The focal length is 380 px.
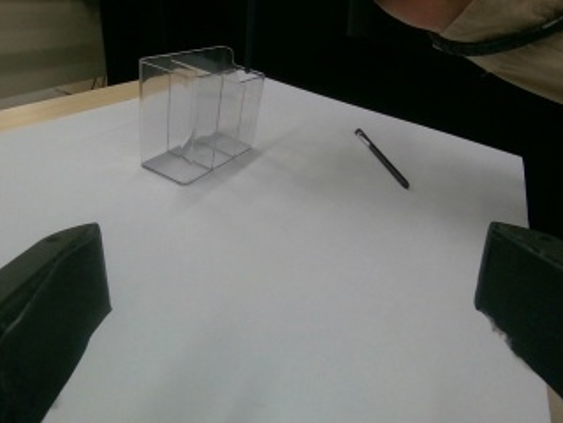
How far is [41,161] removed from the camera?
33.9 cm

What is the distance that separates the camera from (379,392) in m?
0.216

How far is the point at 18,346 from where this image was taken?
5.8cm

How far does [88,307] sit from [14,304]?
0.074ft

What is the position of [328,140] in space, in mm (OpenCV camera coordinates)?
(61, -95, 514)

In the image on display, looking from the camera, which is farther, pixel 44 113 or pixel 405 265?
pixel 44 113

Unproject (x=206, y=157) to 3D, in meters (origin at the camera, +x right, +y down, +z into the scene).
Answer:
(-0.072, -0.052, 0.363)

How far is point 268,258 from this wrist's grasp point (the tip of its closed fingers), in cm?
18.0

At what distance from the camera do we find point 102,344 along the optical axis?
20.2 cm

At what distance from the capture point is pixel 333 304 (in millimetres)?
266

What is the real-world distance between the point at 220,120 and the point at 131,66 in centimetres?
115.5

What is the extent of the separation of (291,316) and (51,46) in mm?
1678

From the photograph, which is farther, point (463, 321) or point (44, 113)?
point (44, 113)

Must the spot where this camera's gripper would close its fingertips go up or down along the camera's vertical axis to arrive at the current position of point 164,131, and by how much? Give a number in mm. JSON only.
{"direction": "up", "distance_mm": 79}

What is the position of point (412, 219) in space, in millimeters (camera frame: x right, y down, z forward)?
(127, 8, 384)

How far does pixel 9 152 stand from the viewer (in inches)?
13.35

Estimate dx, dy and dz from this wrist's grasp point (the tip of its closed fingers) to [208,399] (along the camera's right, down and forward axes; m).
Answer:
(-0.038, 0.088, 0.077)

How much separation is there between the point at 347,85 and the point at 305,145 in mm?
520

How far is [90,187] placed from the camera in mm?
321

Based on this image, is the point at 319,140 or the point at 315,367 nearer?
the point at 315,367

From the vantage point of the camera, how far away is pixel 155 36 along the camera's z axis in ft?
4.089

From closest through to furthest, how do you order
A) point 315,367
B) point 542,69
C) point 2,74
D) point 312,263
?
point 315,367
point 312,263
point 542,69
point 2,74

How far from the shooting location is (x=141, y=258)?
26.3cm

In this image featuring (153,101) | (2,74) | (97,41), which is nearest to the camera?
(153,101)

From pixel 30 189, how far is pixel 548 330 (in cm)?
34.5

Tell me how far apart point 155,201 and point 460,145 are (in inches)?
18.59

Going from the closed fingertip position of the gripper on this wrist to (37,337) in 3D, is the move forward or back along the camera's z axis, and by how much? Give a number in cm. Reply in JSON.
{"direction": "back", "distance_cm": 5.1}
